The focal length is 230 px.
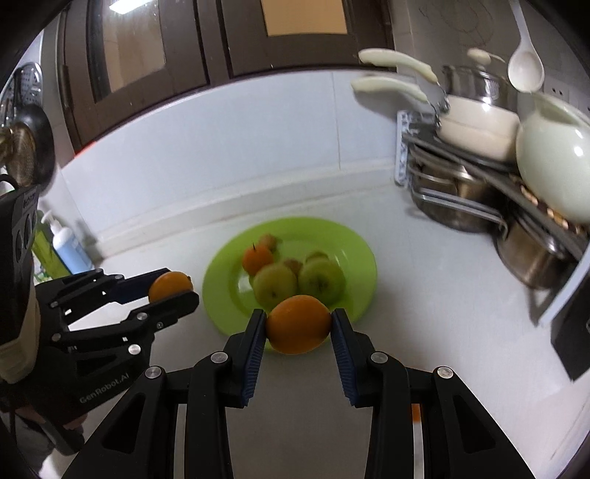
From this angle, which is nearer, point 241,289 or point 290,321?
point 290,321

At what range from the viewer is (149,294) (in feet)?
0.468

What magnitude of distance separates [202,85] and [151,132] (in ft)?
0.435

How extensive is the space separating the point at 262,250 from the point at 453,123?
343 millimetres

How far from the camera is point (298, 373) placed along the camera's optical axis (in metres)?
0.197

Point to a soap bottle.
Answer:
(68, 247)

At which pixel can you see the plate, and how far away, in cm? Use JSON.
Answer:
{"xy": [354, 258], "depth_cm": 28.2}

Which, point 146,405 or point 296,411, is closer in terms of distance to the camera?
point 146,405

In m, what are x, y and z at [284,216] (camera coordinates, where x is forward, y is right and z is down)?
(0.408, -0.025, -0.066)

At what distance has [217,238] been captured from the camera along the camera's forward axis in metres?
0.384

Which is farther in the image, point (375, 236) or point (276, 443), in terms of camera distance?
point (375, 236)

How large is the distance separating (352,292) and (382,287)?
46mm

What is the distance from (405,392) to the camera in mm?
56

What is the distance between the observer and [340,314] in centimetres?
11.0

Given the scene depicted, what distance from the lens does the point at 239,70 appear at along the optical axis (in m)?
0.312

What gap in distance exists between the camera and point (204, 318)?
0.258 m

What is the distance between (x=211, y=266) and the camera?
11.80 inches

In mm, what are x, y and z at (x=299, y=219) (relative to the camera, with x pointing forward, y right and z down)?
(356, 2, -53)

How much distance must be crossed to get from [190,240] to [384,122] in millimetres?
444
